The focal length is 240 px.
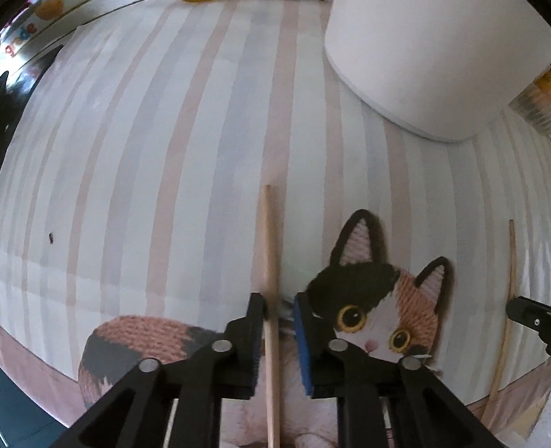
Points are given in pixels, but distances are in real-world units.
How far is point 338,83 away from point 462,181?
0.363 ft

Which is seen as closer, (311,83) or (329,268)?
(329,268)

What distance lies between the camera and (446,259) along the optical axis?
122mm

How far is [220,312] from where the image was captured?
0.371 ft

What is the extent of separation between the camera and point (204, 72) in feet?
0.465

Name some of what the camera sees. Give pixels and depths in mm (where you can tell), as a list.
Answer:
- striped cat mat [149,167]: 127 mm
- white container [423,58]

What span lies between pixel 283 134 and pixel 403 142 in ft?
0.257

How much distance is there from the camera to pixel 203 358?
6.7cm

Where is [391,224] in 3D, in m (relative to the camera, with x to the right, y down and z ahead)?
(0.065, 0.000, 0.124)

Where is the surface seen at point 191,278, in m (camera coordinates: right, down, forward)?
(-0.043, 0.028, 0.116)

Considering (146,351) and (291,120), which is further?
(291,120)

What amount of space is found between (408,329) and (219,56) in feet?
0.737

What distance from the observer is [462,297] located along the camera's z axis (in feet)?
0.379

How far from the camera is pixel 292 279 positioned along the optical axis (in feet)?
0.386

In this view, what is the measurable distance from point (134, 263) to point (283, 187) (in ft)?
0.306

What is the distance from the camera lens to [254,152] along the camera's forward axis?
0.129m

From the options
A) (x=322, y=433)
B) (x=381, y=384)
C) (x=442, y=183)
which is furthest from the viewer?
(x=442, y=183)

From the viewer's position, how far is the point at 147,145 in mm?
130
